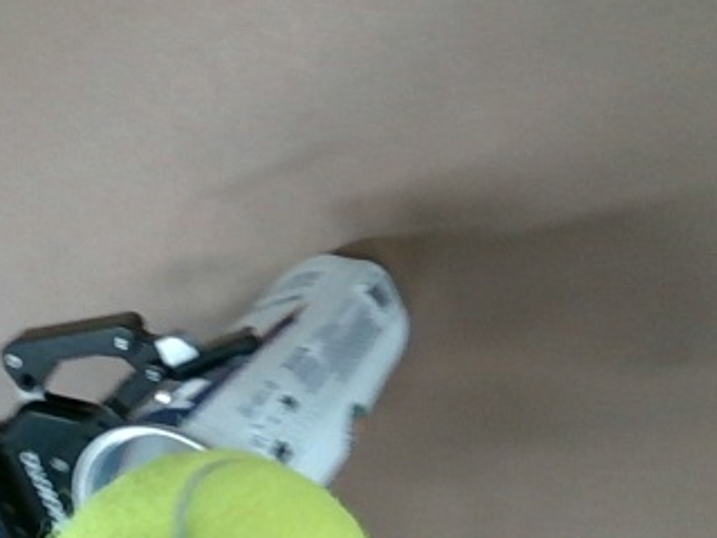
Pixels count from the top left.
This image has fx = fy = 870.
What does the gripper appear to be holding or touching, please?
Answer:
A can with printed text
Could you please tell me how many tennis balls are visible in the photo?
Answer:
There is one tennis ball visible.
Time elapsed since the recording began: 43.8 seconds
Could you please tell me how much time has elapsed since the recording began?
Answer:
43.8 seconds
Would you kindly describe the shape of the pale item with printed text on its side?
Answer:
It is roughly cylindrical.
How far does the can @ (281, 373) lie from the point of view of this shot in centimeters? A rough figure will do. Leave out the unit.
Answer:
34
